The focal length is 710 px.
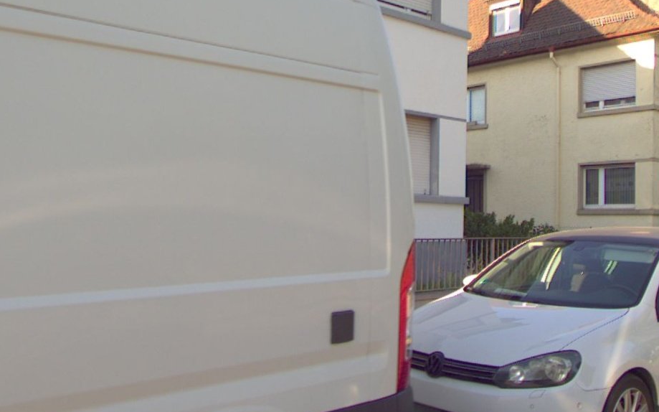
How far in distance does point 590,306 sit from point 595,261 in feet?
4.75

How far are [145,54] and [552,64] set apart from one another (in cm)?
2328

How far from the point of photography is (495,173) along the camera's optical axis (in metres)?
25.3

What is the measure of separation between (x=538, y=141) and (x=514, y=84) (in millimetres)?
2155

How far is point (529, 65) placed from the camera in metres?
24.3

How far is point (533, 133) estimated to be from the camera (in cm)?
2417

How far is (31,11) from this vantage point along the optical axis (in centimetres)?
191

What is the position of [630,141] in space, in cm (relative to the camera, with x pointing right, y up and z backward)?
(912, 189, -2164)

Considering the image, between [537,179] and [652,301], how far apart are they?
2006 centimetres

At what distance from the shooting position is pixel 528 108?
24.3 meters

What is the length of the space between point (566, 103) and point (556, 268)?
1816 centimetres

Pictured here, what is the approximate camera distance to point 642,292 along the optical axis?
187 inches

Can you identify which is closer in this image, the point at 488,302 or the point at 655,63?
the point at 488,302

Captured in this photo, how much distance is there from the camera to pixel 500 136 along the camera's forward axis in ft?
82.5

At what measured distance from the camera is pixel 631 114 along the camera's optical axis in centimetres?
2165

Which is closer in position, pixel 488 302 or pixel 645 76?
pixel 488 302

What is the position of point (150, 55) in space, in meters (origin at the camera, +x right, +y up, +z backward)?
(-0.54, 0.44, -2.15)

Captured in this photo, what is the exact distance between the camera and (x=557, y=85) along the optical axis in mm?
23498

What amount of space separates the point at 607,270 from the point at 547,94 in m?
18.2

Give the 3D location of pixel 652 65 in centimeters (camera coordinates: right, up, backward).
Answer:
(955, 398, -2118)
